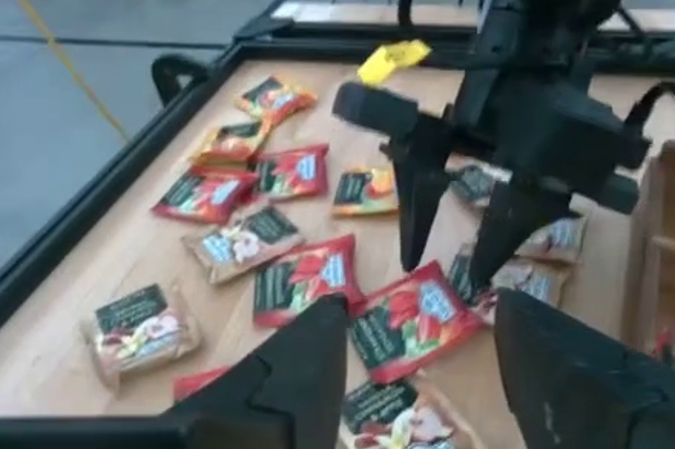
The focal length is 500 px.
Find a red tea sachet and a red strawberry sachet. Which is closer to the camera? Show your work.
Red tea sachet: pixel (310, 273), depth ~ 35.1 cm
Red strawberry sachet: pixel (416, 321), depth ~ 31.0 cm
Depths: 31.0 < 35.1
Closer: red strawberry sachet
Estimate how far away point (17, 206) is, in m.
1.805
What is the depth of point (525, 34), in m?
0.249
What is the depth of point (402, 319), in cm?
31.1
